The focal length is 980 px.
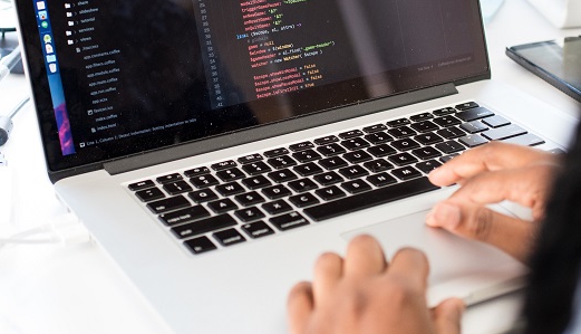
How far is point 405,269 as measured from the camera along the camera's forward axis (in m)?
0.66

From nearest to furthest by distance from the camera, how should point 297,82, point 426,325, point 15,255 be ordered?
point 426,325, point 15,255, point 297,82

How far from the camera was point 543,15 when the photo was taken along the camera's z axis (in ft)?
3.80

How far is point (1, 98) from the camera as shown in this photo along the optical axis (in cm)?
99

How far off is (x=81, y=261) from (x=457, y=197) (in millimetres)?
282

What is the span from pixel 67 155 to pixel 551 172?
0.60 metres

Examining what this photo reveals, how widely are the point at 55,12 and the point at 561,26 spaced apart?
1.99ft

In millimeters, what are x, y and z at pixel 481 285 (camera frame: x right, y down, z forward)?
(127, 79, 677)

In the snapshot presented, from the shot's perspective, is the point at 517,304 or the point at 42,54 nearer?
the point at 517,304

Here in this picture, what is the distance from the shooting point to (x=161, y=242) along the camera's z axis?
0.72m

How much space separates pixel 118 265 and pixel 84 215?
78 mm

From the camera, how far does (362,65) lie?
910 millimetres

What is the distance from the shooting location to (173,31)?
0.84 metres

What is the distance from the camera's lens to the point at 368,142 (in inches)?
33.6

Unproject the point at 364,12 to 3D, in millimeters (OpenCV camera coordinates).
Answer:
(68, -142, 905)

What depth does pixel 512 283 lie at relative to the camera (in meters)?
0.65

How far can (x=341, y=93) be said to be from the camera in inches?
35.5

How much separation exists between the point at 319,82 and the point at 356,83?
0.04 m

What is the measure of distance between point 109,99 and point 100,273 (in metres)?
0.17

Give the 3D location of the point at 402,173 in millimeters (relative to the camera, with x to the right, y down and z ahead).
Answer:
(90, 5, 806)

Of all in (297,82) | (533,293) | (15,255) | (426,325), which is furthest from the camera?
(297,82)

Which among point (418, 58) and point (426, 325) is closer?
point (426, 325)
